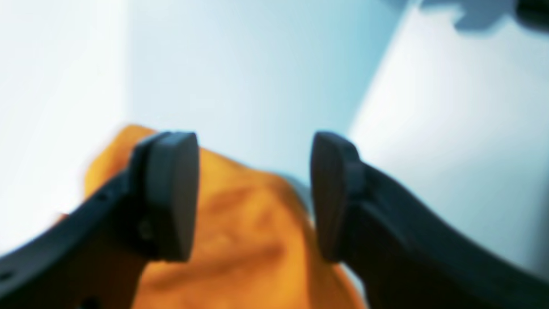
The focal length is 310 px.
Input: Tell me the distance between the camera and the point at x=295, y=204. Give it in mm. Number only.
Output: 179
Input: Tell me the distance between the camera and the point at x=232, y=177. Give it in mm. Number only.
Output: 188
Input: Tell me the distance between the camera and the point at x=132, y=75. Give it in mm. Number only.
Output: 223
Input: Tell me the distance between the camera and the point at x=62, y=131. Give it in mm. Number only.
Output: 227
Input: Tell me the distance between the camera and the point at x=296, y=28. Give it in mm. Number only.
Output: 204
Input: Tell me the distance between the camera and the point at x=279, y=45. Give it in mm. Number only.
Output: 204
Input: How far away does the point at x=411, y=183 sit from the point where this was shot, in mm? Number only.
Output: 171
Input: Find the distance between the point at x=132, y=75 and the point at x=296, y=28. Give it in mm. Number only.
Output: 121
